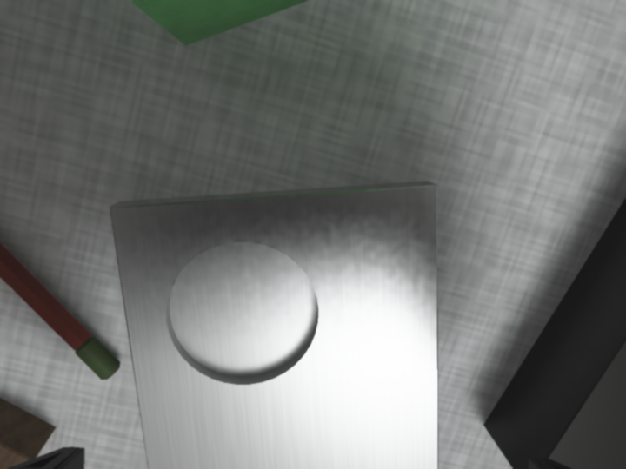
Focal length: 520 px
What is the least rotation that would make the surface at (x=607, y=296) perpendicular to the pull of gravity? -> about 90°
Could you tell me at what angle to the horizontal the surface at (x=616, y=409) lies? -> about 0°
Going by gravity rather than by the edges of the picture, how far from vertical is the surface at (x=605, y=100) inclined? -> about 90°
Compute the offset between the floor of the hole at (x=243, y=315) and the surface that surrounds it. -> about 5 mm
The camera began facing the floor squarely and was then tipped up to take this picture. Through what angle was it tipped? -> about 13°
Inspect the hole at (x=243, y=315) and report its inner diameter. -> about 44 mm
